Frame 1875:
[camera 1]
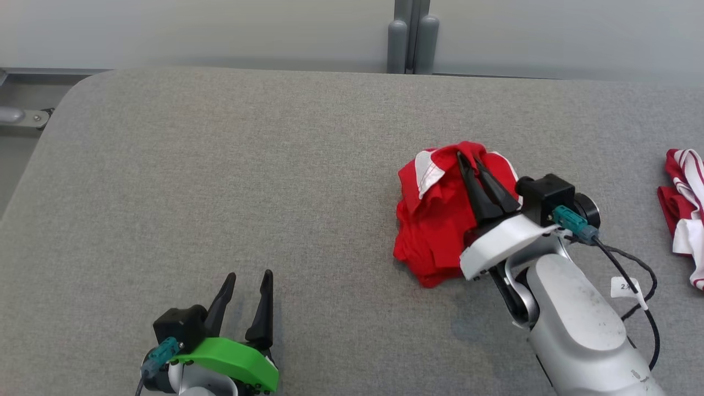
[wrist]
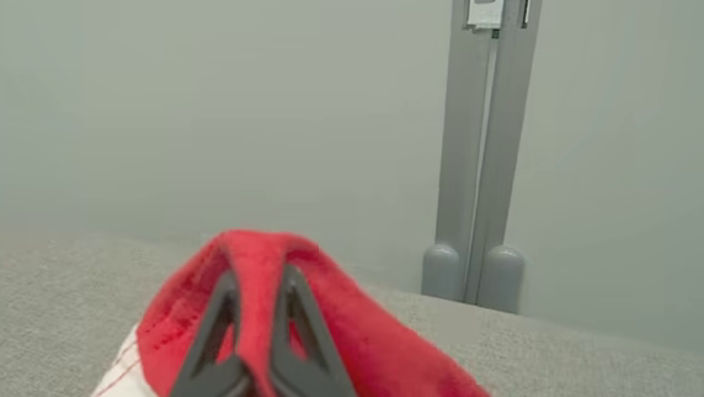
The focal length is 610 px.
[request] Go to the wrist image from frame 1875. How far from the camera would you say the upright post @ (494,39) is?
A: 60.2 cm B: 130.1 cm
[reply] A
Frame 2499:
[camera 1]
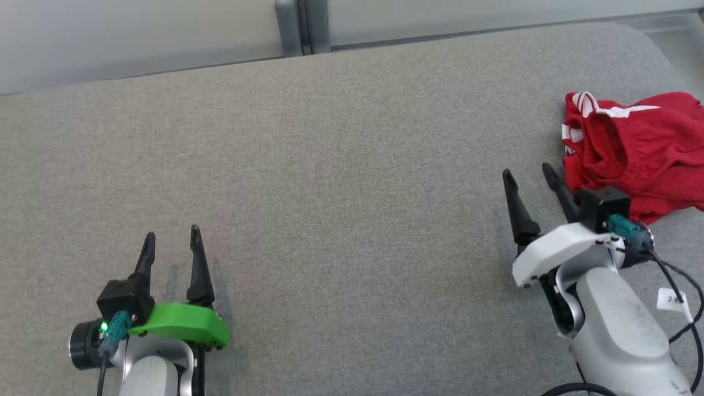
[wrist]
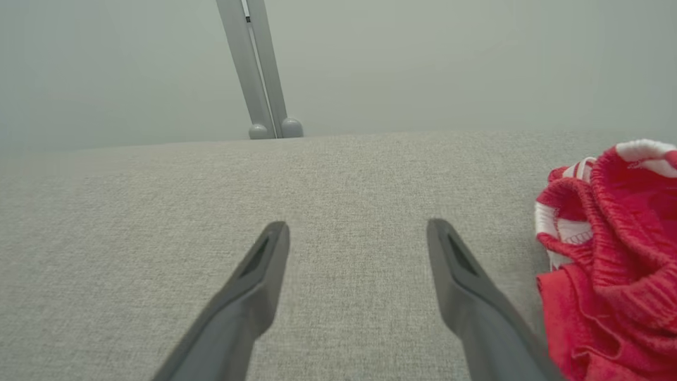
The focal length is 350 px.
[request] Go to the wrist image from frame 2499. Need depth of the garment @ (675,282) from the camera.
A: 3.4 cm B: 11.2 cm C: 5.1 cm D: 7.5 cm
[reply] B
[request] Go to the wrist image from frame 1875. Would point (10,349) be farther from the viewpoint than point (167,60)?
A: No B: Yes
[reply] A
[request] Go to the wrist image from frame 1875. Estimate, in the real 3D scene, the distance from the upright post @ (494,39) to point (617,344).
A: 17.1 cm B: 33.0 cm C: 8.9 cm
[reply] B
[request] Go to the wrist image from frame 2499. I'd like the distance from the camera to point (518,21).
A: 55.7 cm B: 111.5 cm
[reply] A
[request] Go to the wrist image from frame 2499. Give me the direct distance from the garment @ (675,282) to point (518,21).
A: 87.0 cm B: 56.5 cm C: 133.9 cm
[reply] B
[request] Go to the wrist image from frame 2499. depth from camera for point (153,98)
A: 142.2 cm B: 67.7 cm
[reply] B
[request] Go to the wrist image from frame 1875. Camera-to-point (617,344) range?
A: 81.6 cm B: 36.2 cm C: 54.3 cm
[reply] B
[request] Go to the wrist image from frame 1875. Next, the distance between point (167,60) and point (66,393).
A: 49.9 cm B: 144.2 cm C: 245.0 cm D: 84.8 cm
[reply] A
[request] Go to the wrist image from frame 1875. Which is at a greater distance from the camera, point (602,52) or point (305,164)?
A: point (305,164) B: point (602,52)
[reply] A
